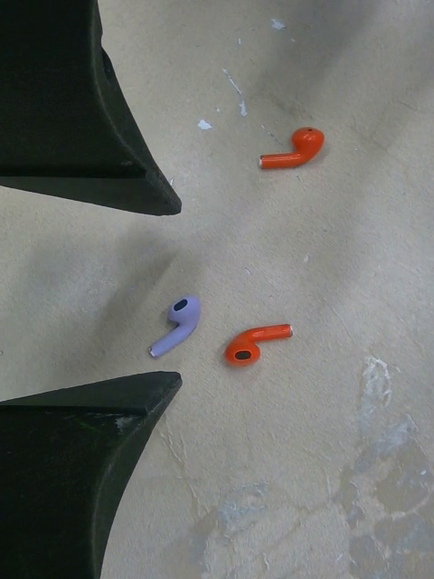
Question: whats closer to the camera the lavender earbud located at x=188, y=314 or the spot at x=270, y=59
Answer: Of the lavender earbud located at x=188, y=314 and the spot at x=270, y=59, the one in front from the camera's view is the lavender earbud located at x=188, y=314.

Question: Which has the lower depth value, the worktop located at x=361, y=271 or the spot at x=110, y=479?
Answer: Weighing the worktop located at x=361, y=271 against the spot at x=110, y=479 for camera distance, the nearer is the spot at x=110, y=479.

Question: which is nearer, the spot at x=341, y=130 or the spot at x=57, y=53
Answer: In the depth comparison of the spot at x=341, y=130 and the spot at x=57, y=53, the closer one is the spot at x=57, y=53.

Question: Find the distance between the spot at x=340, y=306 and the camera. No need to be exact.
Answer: The spot at x=340, y=306 is at a depth of 6 inches.

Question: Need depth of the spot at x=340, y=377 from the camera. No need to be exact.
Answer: The camera is separated from the spot at x=340, y=377 by 6 inches.

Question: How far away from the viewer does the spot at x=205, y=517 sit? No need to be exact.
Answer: The range from the camera to the spot at x=205, y=517 is 6 inches.

